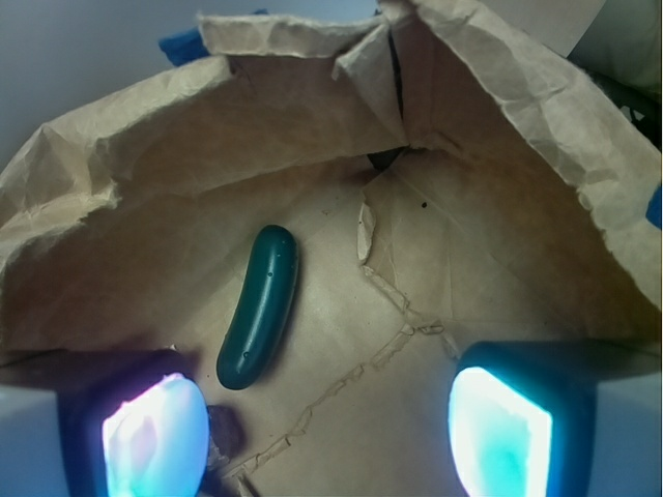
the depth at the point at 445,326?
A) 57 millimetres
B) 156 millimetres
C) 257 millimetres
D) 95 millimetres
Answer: B) 156 millimetres
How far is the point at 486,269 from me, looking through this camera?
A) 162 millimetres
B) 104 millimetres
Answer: A) 162 millimetres
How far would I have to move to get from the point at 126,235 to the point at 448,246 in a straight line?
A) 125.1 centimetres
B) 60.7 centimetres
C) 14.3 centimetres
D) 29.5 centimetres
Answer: C) 14.3 centimetres
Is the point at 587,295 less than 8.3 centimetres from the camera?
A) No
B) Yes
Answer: A) No
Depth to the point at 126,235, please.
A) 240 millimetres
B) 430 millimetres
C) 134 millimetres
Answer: C) 134 millimetres
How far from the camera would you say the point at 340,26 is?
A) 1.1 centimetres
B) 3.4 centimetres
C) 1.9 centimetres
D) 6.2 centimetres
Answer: D) 6.2 centimetres
